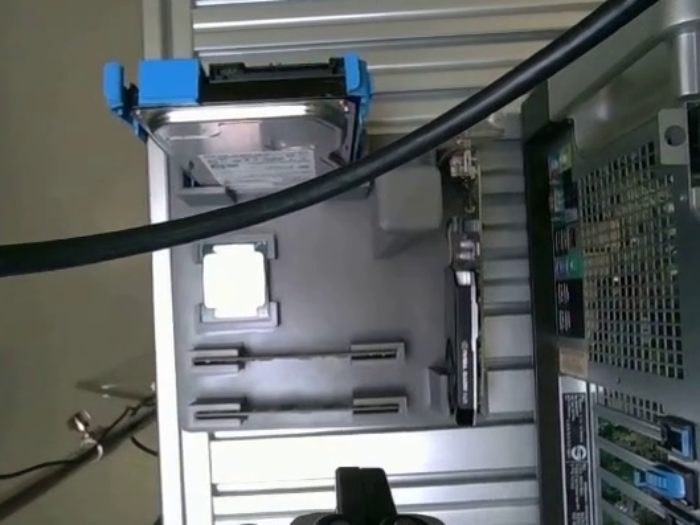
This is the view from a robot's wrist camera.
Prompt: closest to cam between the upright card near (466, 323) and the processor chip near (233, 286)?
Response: the upright card

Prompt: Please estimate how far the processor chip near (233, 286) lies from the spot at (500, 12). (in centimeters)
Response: 28.1 centimeters

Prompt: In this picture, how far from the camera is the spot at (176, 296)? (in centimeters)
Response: 36.8 centimeters

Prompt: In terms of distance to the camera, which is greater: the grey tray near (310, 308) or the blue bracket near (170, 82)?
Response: the grey tray

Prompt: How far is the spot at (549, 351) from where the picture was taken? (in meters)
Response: 0.363 meters

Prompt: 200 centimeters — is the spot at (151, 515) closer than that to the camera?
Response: yep

